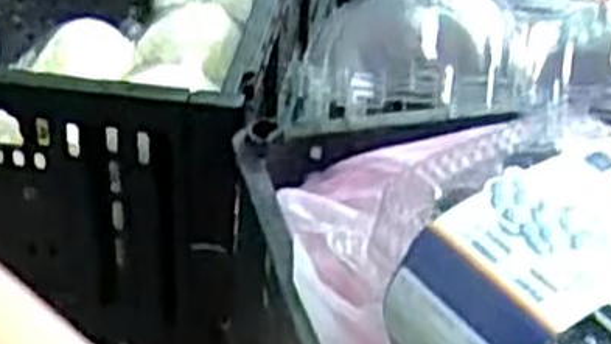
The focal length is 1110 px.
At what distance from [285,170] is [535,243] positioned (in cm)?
24.8

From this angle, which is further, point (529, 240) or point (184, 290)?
point (184, 290)

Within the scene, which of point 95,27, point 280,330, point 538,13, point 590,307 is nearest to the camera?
point 590,307

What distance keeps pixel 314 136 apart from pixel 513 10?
0.16 metres

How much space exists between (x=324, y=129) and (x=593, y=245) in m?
0.24

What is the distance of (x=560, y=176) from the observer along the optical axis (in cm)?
45.3

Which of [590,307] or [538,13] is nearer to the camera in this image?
[590,307]

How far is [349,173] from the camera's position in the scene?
2.062 feet

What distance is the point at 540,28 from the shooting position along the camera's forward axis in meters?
0.51

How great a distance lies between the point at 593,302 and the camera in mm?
403

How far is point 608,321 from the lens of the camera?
39.9cm

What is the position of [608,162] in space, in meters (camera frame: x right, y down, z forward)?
(0.122, -0.003, 0.463)

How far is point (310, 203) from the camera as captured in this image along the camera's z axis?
602 mm

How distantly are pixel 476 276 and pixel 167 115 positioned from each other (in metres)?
0.32

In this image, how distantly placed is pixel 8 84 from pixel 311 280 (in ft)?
0.90

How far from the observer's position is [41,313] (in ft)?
0.84

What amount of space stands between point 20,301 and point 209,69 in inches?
22.16

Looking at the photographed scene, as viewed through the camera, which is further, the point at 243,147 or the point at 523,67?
the point at 243,147

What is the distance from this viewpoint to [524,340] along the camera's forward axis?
0.40 meters

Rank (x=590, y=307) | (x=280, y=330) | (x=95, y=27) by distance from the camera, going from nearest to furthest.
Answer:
(x=590, y=307), (x=280, y=330), (x=95, y=27)

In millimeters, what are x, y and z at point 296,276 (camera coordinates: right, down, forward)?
(-5, 50, 533)

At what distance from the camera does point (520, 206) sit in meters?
0.44

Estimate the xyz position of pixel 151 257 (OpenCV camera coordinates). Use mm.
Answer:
(-111, 62, 795)
